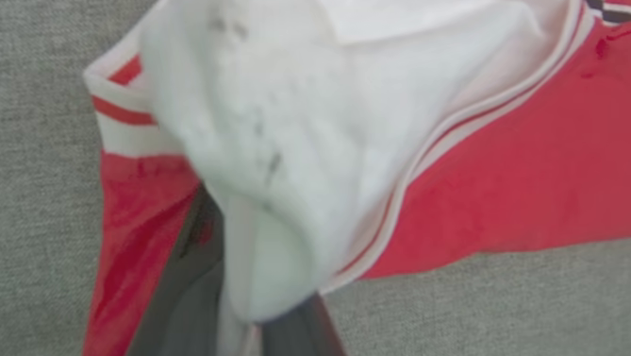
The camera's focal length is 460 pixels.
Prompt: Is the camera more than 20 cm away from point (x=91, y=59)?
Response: No.

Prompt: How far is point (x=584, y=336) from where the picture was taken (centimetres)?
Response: About 19.6 cm.

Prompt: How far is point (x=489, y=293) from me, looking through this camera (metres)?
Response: About 0.175 m.

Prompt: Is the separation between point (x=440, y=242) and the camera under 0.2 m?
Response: Yes.

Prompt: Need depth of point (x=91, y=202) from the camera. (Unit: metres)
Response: About 0.119 m.

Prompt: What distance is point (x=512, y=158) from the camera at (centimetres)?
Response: About 16.0 cm.

